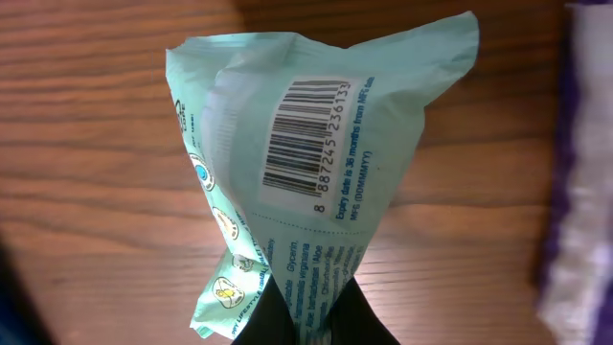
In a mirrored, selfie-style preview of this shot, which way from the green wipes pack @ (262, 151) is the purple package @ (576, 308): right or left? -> left
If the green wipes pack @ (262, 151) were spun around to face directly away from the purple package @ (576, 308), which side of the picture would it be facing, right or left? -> left
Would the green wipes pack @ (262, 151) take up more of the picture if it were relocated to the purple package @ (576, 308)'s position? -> no
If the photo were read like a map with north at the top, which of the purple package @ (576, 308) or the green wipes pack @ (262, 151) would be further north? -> the green wipes pack
